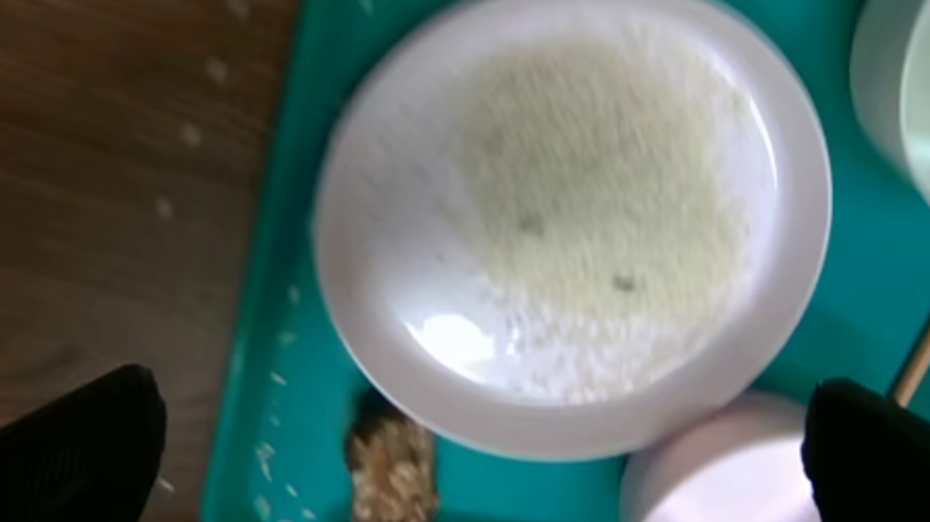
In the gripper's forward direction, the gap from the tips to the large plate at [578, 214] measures 143 millimetres.
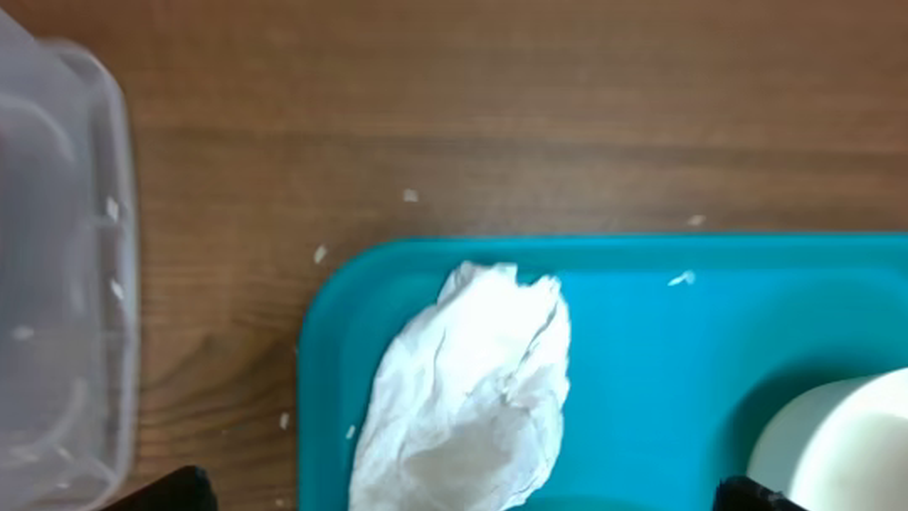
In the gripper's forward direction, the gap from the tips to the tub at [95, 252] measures 142 millimetres.
